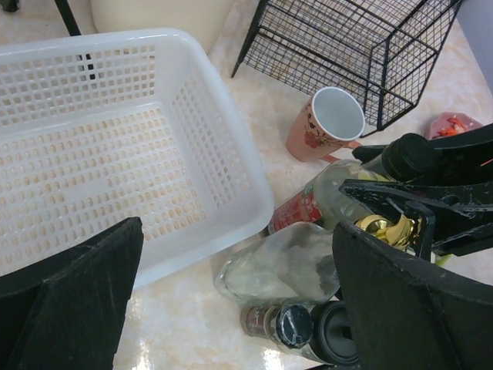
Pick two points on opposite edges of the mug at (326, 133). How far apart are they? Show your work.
True span ≈ 10.2 cm
Edge pixels: (312, 159), (348, 94)
Span in the image = sqrt((348 - 312)^2 + (159 - 94)^2) = 74 px
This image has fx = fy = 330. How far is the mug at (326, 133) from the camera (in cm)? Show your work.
Distance = focal length * true span / span in the image = 330 * 10.2 / 74 = 45.5 cm
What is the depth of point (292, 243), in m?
0.283
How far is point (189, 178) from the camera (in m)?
0.446
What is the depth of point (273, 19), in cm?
59.9
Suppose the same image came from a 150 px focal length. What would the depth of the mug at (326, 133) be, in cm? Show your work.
Distance = focal length * true span / span in the image = 150 * 10.2 / 74 = 20.7 cm
